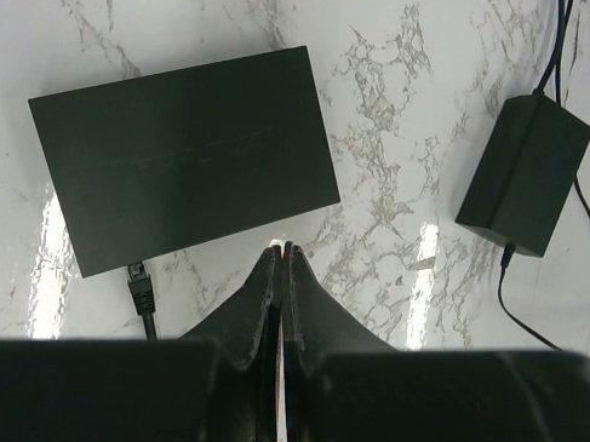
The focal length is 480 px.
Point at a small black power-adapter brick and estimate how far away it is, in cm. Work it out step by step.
Pixel: (515, 199)
Opposite edges: (484, 154), (569, 189)
Size in pixels = sqrt((569 - 484)^2 + (189 - 154)^2) = 92 px
Real size: about 6.4 cm
Depth = focal length * real size / size in pixels = 480 * 6.4 / 92 = 33.4 cm
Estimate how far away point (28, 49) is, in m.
0.264
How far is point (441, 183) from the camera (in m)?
0.353
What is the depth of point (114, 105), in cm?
25.6
